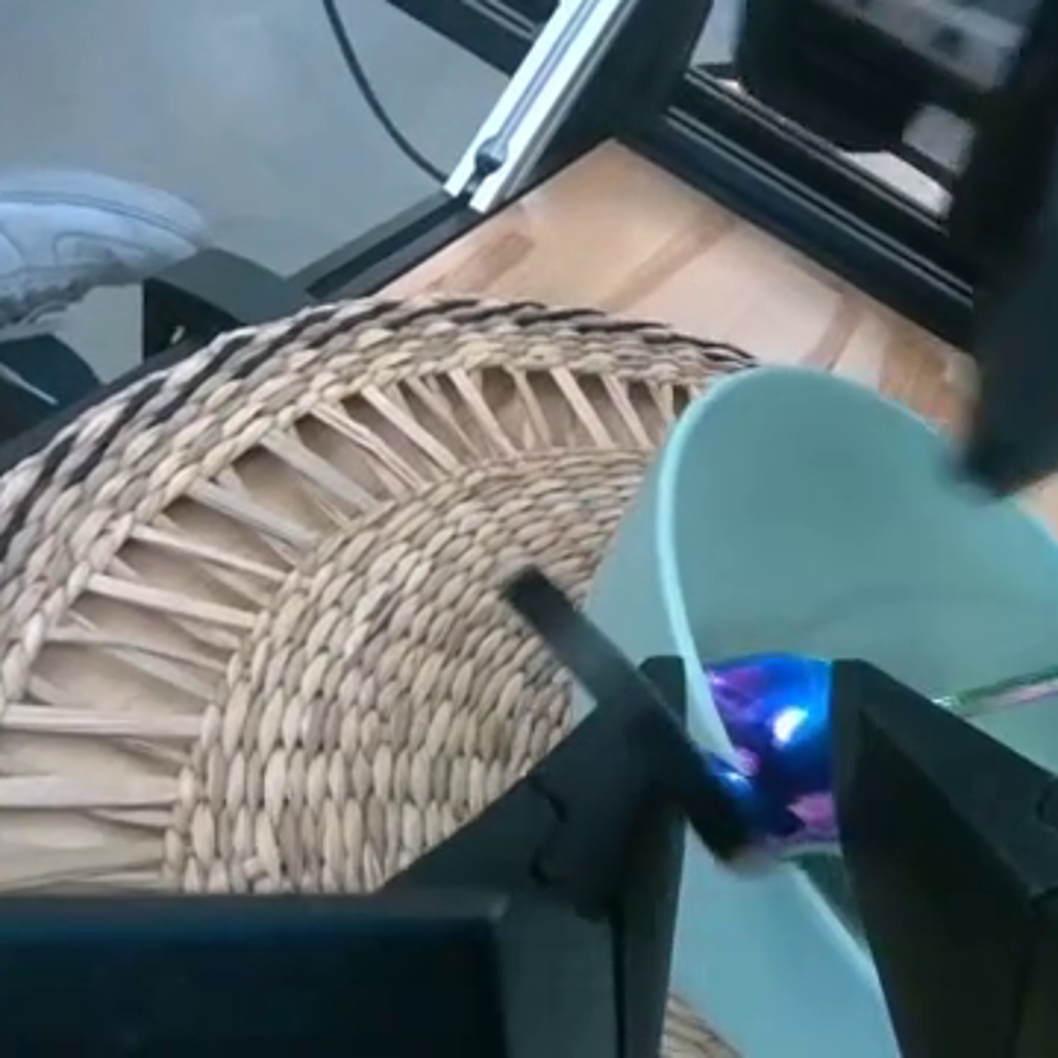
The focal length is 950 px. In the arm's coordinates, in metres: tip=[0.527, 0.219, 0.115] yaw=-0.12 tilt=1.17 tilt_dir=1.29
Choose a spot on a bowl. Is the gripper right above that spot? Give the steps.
Bowl: at (806, 542)
Spot straight below the gripper: (513, 1013)
Gap right in the image ≈ 0.042 m
Gap up in the image ≈ 0.088 m
Image right, in the arm's axes = (cos(yaw), sin(yaw)) = (cos(-0.12), sin(-0.12)) = (0.993, -0.120)
Image up, in the arm's axes = (-sin(yaw), cos(yaw)) = (0.120, 0.993)
Move = gap right * image right + gap up * image up = 0.042 * (0.993, -0.120) + 0.088 * (0.120, 0.993) = (0.052, 0.082) m
Goal = tip + move = (0.527, 0.219) + (0.052, 0.082) = (0.579, 0.301) m
Distance to move = sqrt(0.052^2 + 0.082^2) = 0.097 m
Lined up (within 0.02 m)? 0.097 >= 0.02, so no
